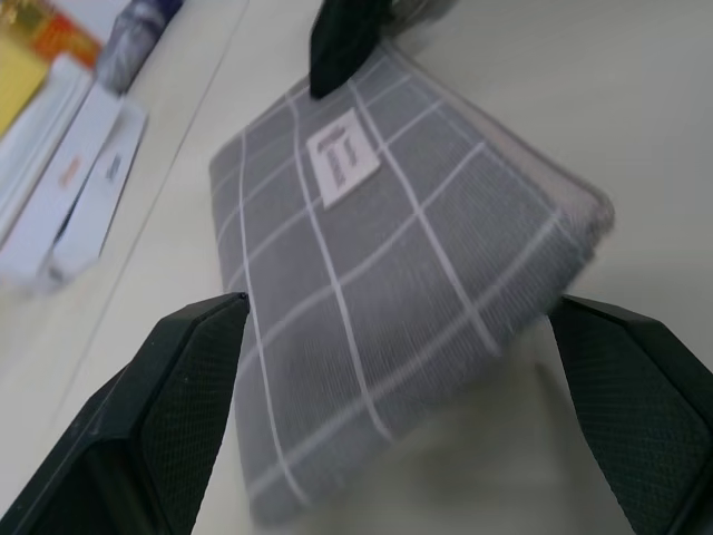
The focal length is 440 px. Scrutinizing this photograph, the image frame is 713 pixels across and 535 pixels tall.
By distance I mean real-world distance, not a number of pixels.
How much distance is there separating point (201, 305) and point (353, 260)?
0.171ft

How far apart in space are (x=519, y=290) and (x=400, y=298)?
31 millimetres

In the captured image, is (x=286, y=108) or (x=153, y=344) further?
(x=286, y=108)

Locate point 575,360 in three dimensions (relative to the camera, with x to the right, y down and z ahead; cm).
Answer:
(4.4, 1.8, 8.6)

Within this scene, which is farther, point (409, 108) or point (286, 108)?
point (286, 108)

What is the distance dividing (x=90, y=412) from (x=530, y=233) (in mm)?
83

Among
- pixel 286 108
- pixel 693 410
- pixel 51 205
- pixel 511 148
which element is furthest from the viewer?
pixel 51 205

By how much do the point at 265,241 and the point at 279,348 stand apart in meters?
0.05

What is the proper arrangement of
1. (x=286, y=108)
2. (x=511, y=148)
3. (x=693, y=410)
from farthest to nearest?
1. (x=286, y=108)
2. (x=511, y=148)
3. (x=693, y=410)

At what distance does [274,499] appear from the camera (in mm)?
110

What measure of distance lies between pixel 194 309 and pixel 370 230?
6.3 cm

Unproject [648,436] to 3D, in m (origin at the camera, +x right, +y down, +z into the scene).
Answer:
(0.046, 0.026, 0.068)

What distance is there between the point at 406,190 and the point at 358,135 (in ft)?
0.16

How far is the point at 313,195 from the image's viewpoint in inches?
6.51

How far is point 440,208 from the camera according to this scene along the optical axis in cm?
11.6

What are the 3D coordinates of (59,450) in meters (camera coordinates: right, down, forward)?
(-0.038, 0.024, 0.056)

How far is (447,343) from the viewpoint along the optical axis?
0.311 feet

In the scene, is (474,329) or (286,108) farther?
(286,108)

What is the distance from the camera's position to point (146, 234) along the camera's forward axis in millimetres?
311

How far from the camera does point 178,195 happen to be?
0.31 metres

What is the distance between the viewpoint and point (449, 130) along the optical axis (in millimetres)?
132

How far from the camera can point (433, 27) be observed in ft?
0.63

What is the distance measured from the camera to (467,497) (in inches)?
3.72
